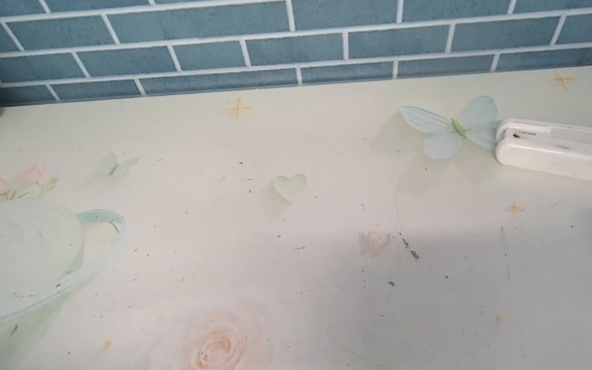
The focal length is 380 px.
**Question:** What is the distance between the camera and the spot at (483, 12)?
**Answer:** 433 millimeters

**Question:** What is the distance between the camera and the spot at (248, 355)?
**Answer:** 283 millimeters

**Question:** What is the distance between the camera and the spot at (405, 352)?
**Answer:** 269 millimeters

